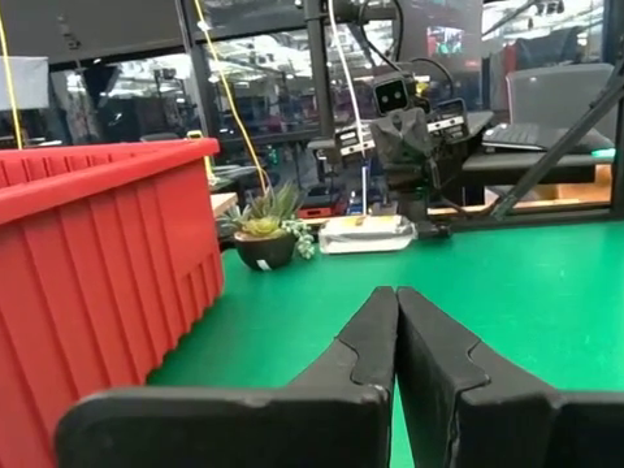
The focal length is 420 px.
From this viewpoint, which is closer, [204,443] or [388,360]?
[204,443]

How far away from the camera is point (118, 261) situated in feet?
1.24

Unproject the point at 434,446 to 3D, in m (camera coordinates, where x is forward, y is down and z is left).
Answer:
(0.072, 0.038, -0.022)

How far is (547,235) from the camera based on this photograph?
0.65m

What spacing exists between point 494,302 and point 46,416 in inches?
17.28

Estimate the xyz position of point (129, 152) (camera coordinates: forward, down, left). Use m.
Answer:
(0.579, -0.107, 0.238)

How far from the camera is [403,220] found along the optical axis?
703mm

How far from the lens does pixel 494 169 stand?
0.99 meters

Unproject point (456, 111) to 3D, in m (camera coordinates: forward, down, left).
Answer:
(0.561, -0.168, -0.199)

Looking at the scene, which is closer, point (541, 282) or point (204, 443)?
point (204, 443)

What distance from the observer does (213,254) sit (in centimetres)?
56.8

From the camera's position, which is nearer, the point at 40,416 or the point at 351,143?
the point at 40,416

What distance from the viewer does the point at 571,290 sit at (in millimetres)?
478

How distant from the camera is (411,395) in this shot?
0.290 feet

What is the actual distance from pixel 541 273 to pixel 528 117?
1416mm

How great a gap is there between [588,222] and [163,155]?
2.214ft

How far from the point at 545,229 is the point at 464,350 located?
2.375 ft

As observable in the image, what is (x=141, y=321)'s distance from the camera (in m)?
0.41

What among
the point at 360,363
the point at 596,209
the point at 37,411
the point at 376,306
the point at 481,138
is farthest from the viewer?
the point at 481,138

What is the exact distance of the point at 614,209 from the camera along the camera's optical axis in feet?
2.23

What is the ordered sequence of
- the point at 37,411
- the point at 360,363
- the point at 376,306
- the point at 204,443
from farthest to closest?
the point at 37,411
the point at 376,306
the point at 360,363
the point at 204,443

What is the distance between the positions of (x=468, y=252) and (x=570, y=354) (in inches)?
11.11

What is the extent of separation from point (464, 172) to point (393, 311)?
1027 mm
